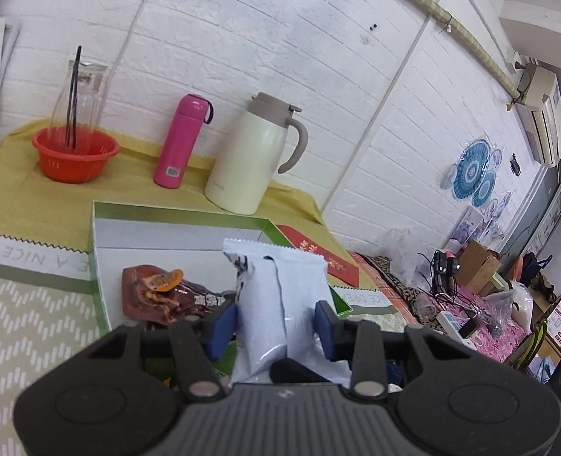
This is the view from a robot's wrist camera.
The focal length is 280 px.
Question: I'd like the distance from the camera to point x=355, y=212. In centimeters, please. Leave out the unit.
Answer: 92

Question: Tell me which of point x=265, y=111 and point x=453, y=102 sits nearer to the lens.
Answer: point x=265, y=111

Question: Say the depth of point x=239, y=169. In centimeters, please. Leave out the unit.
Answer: 57

